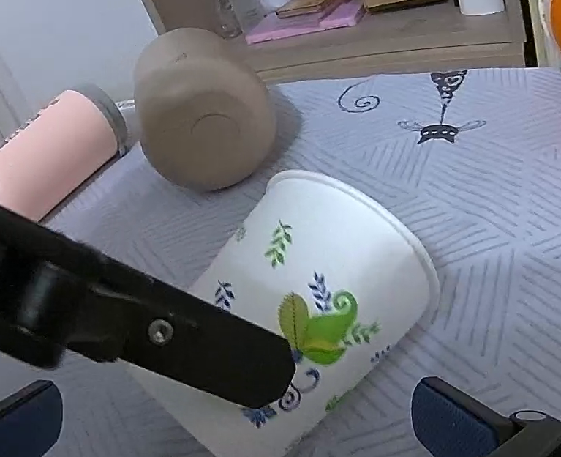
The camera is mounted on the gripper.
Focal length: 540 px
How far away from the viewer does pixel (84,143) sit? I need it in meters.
0.355 m.

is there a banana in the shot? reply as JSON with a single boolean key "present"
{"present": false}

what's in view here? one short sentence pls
A white paper cup with a leafy print, a brown cup, a pink cylindrical item, black gripper parts, a patterned cloth and a wooden shelf with some items on it.

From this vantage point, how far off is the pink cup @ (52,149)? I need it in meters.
0.339 m.

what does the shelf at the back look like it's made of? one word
Wood

